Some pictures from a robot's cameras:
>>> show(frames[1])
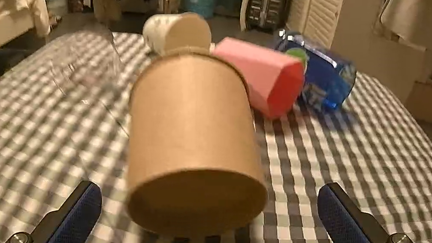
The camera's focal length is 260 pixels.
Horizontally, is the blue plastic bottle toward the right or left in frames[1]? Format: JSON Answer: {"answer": "right"}
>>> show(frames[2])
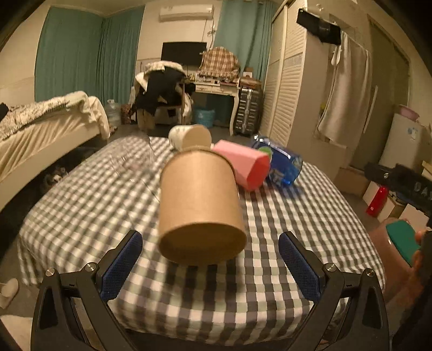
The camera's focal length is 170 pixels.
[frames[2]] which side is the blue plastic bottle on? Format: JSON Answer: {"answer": "right"}
